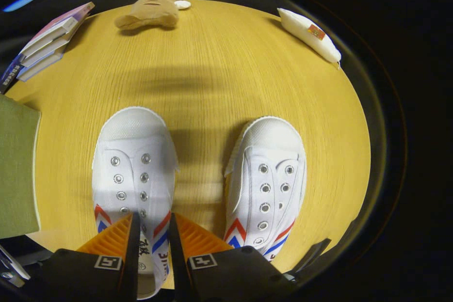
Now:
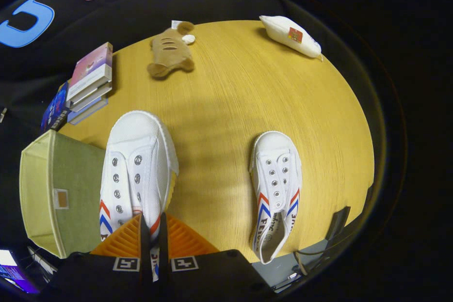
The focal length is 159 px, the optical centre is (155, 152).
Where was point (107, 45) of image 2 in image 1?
[89, 4]
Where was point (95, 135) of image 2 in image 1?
[35, 93]
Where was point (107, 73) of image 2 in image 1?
[68, 25]
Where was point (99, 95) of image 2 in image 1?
[53, 48]
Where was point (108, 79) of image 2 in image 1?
[66, 31]
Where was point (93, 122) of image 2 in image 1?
[39, 79]
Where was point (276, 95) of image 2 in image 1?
[281, 76]
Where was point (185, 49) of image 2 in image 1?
[170, 7]
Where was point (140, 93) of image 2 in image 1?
[98, 47]
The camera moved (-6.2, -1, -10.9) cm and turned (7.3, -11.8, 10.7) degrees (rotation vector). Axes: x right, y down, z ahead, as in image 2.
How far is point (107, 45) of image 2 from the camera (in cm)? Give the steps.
In image 1: (89, 4)
Lens distortion: too large to triangulate
Depth: about 42.4 cm
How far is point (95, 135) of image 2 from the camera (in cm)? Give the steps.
In image 1: (35, 93)
Lens distortion: too large to triangulate
Depth: about 45.1 cm
